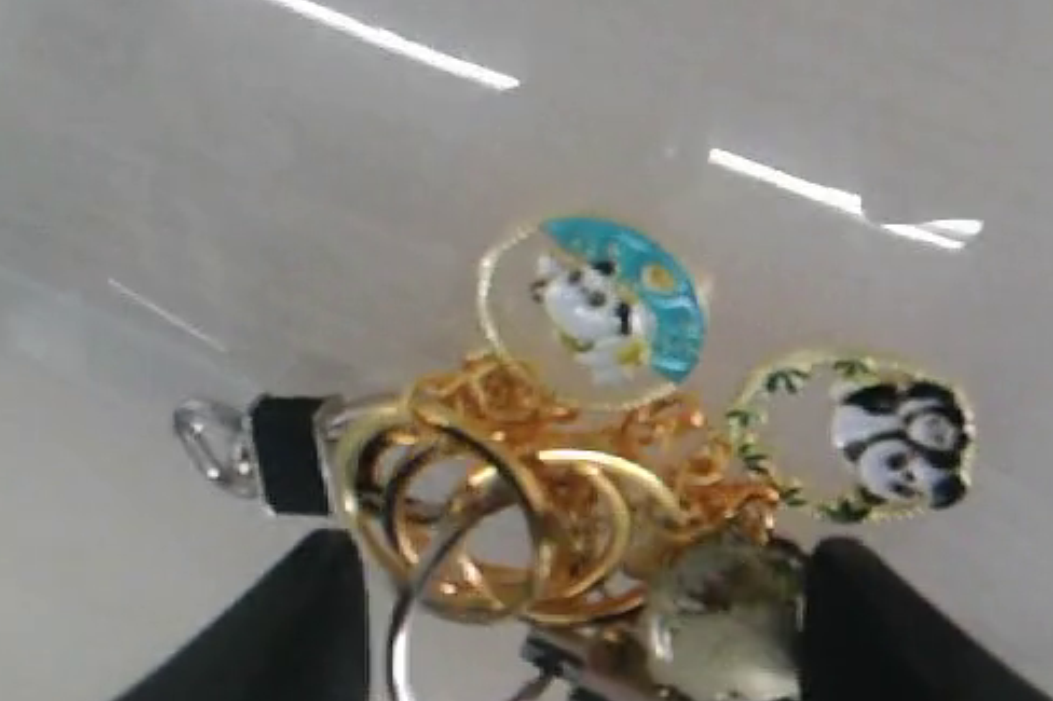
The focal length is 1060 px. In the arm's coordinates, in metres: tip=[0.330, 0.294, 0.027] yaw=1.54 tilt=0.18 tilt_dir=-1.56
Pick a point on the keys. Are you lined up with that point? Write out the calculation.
Keys: pixel (564, 482)
Where the gripper would land: (596, 610)
Gap right in the picture: about -0.005 m
Gap up in the picture: about 0.013 m
Picture right, in the arm's axes = (cos(yaw), sin(yaw)) = (cos(1.54), sin(1.54)) = (0.031, 1.000)
Picture up, in the arm's axes = (-sin(yaw), cos(yaw)) = (-1.000, 0.031)
Move = gap right * picture right + gap up * picture up = -0.005 * (0.031, 1.000) + 0.013 * (-1.000, 0.031) = (-0.013, -0.005) m
Target = tip + move = (0.330, 0.294) + (-0.013, -0.005) = (0.317, 0.289) m
Length of the move = sqrt((-0.013)^2 + (-0.005)^2) = 0.014 m
Lined up (within 0.02 m)? 0.014 < 0.02, so yes
